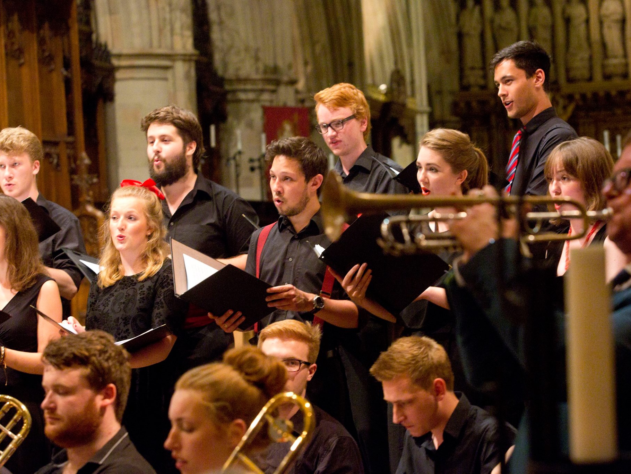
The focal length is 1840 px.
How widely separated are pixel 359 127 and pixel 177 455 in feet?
13.4

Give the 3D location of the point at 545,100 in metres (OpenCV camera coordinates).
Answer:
(1.02, -0.61, 8.15)

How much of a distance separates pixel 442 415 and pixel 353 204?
2.80 metres

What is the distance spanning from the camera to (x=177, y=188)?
27.7 feet

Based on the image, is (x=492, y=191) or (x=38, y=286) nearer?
(x=492, y=191)

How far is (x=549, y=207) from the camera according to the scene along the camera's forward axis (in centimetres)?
728

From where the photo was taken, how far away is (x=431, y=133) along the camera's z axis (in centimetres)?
725

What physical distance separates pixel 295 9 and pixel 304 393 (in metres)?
17.9

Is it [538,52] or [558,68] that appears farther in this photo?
[558,68]

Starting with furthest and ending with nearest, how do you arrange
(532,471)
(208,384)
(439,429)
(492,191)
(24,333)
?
(24,333), (439,429), (208,384), (492,191), (532,471)

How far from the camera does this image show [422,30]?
30789 mm

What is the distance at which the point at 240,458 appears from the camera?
4.27m

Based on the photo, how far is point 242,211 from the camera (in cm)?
839

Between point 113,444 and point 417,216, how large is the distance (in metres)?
1.77

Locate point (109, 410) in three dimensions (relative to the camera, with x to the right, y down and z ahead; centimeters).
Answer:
(-60, 50, 533)

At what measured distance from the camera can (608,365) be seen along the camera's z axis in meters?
2.57

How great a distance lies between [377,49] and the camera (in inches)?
1152

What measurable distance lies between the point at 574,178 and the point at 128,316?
1.93m

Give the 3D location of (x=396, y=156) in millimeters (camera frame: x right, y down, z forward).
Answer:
(1264, -1261, 28782)

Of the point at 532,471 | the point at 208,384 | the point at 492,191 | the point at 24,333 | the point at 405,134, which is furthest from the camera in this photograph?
the point at 405,134

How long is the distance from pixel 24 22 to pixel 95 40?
3492 millimetres

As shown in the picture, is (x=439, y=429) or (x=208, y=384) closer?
(x=208, y=384)

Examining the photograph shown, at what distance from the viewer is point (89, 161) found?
15480mm
